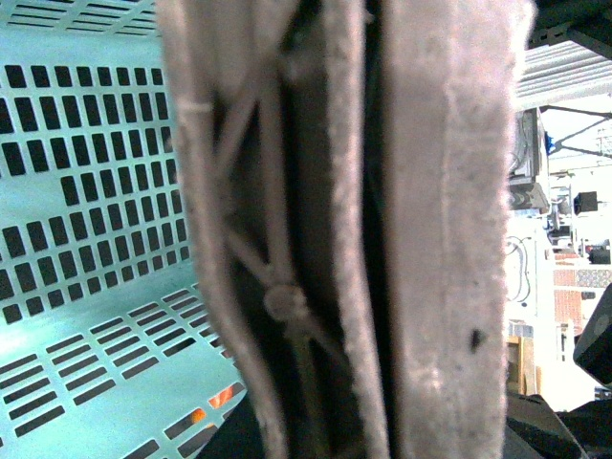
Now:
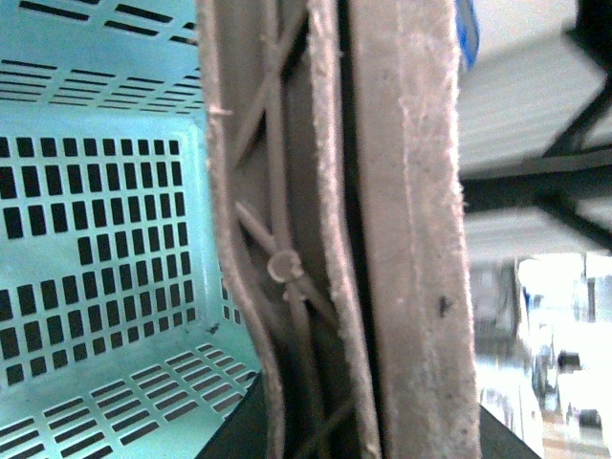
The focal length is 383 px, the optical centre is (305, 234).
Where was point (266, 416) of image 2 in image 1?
on the gripper
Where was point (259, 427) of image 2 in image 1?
on the gripper
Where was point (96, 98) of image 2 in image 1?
out of view
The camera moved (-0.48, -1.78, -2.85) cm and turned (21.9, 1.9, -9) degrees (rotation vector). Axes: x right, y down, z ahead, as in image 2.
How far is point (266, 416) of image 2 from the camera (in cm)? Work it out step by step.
Same point in image 1: it moves with the camera, so can't triangulate
Depth by eye: about 6.1 cm
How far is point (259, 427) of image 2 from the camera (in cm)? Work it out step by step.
Same point in image 1: it moves with the camera, so can't triangulate
Depth by eye: about 5.9 cm
